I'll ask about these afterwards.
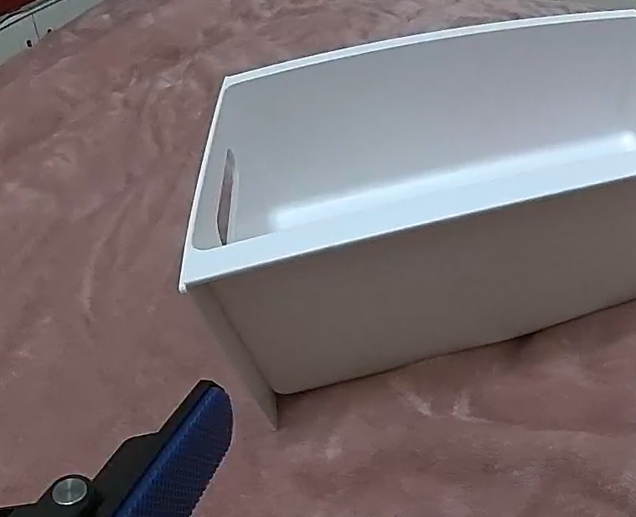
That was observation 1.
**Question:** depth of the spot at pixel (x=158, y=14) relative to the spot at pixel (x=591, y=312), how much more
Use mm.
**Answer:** 413 mm

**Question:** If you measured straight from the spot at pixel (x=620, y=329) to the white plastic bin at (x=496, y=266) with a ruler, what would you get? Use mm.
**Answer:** 78 mm

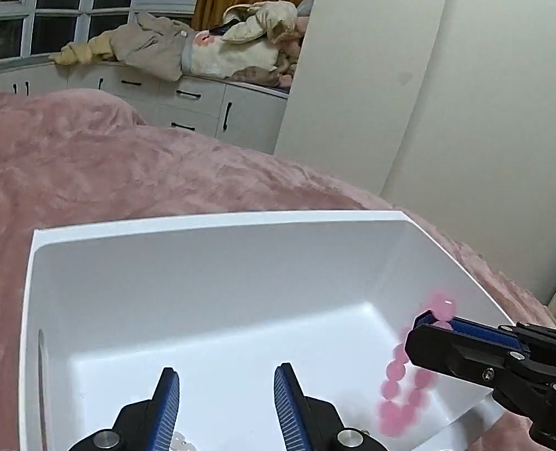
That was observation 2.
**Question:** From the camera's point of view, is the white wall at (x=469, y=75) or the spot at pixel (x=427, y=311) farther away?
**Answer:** the white wall at (x=469, y=75)

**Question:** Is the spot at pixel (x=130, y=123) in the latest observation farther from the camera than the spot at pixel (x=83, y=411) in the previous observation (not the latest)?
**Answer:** yep

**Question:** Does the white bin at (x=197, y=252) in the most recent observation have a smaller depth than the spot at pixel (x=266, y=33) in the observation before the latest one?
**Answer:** yep

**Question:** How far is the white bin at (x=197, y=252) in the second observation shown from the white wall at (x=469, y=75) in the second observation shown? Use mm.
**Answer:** 1123 mm

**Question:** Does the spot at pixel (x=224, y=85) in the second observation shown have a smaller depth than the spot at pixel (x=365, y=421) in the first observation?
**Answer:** nope

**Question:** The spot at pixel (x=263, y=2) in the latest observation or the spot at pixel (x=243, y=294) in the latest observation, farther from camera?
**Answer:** the spot at pixel (x=263, y=2) in the latest observation

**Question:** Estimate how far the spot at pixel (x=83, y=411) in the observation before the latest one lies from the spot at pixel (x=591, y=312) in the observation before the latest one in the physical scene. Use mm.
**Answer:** 267 mm

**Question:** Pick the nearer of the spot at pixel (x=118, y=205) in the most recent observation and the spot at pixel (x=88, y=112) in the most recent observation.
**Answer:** the spot at pixel (x=118, y=205) in the most recent observation

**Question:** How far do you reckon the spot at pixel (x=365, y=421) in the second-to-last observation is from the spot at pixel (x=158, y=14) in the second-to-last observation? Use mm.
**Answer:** 637 mm

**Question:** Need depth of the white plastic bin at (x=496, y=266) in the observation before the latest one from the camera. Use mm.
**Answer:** 194 mm

